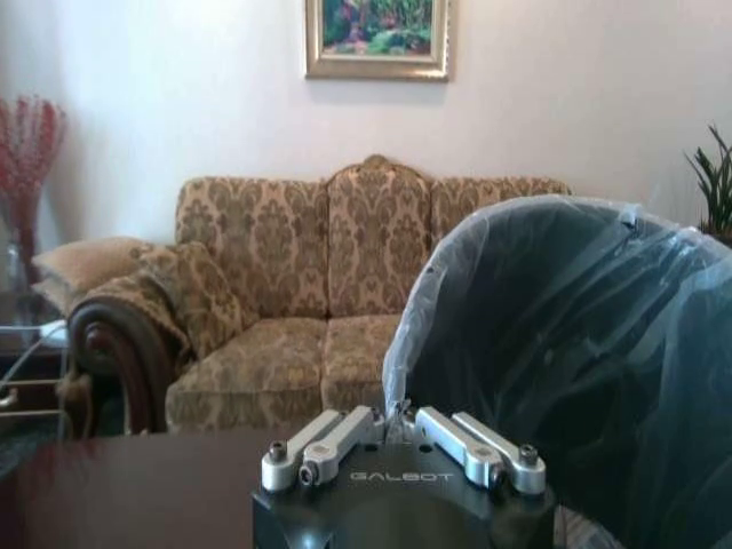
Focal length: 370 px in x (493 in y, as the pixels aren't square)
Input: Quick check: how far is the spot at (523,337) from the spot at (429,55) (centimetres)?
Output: Roughly 209.3 cm.
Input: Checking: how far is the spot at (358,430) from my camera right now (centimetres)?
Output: About 18.1 cm from the camera.
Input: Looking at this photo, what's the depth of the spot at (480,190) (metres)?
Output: Close to 1.942 m.
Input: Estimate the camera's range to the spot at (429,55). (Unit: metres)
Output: Approximately 2.124 m.
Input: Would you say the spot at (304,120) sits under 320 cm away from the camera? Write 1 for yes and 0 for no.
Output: 1
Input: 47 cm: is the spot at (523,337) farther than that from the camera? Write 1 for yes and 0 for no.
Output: 0
